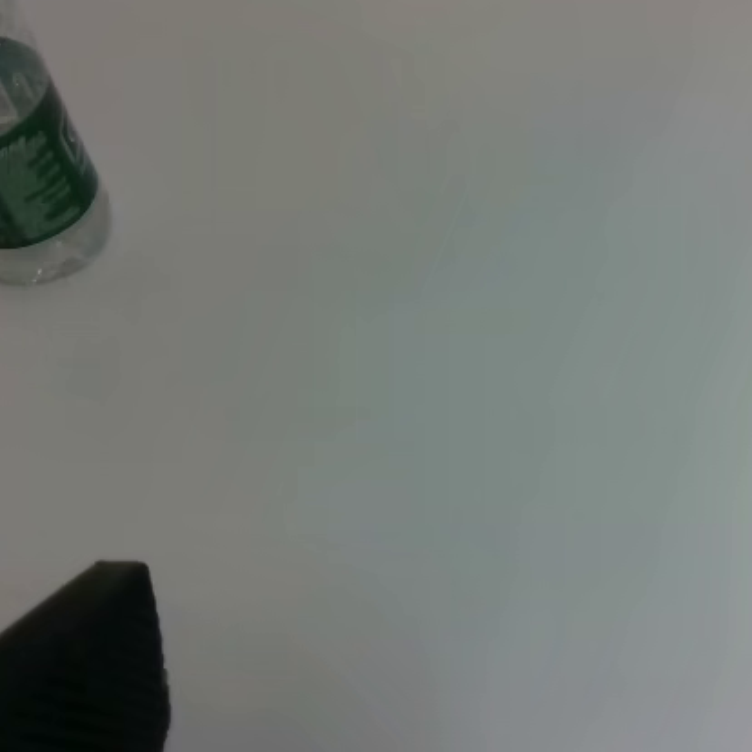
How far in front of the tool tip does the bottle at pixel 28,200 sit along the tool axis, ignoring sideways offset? ~25 cm.
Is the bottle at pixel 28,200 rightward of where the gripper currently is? No.
